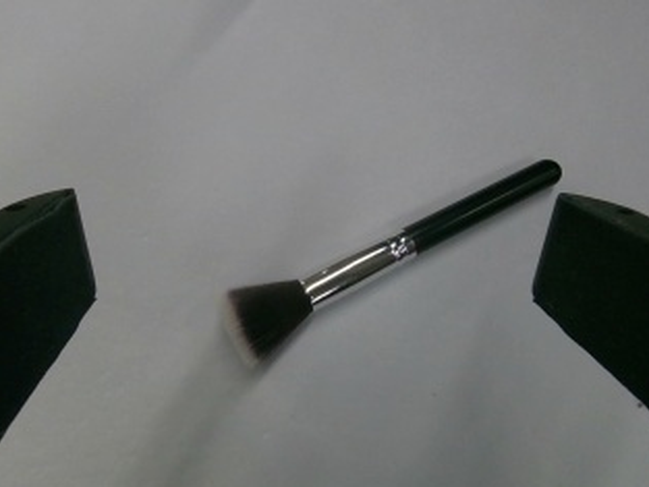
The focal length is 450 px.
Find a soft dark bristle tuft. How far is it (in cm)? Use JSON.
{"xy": [268, 309], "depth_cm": 15.7}
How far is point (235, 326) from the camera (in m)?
0.15
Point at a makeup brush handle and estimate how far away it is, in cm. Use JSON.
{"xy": [535, 177], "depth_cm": 18.2}
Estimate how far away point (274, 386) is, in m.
0.17
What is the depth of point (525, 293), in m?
0.18
